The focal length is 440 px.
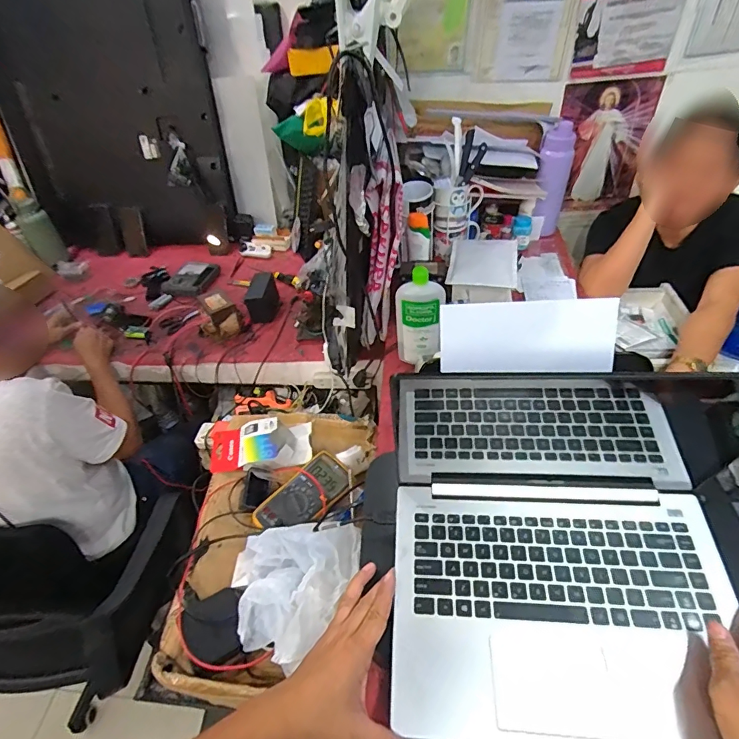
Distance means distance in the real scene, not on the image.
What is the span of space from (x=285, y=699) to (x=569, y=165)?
3.765 feet

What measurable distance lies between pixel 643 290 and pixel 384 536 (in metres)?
0.95

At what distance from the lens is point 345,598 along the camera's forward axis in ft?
1.58

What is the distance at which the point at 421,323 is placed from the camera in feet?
2.66

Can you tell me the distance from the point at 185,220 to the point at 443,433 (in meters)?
1.39

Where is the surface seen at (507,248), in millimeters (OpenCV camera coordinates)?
(308, -270, 984)

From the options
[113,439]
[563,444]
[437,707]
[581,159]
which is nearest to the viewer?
[437,707]

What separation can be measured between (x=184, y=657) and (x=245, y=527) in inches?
7.66

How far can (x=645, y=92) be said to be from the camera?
3.504 feet

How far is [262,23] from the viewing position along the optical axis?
4.065 ft

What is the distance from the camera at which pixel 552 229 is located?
1.16 meters

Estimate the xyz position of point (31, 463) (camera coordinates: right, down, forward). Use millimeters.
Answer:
(-669, 187, 874)

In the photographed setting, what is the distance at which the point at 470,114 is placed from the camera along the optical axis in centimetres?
107.2

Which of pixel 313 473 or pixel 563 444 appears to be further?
pixel 313 473

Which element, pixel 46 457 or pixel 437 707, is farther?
pixel 46 457

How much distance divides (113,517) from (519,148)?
1.31 meters

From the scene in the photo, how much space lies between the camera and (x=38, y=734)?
1.18 metres

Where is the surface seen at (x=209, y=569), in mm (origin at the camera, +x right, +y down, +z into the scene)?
(-259, 324, 712)

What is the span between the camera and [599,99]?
1085mm

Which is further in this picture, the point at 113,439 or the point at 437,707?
the point at 113,439

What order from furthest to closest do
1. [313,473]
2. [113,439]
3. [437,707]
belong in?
[113,439]
[313,473]
[437,707]

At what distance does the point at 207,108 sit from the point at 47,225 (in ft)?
2.10

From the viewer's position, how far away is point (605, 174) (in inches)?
47.33
